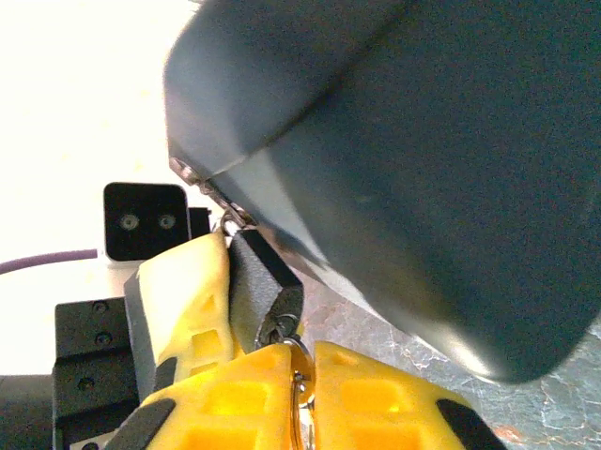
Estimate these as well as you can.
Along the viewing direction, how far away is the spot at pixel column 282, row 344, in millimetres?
Around 87 millimetres.

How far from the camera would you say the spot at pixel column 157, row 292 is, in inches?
Around 4.4 inches.

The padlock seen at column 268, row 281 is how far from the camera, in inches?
Around 3.9 inches.

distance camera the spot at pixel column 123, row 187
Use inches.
Around 7.2 inches.

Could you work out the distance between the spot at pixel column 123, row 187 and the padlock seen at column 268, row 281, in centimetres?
Around 12.2 centimetres.

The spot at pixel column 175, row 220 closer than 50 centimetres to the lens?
Yes.

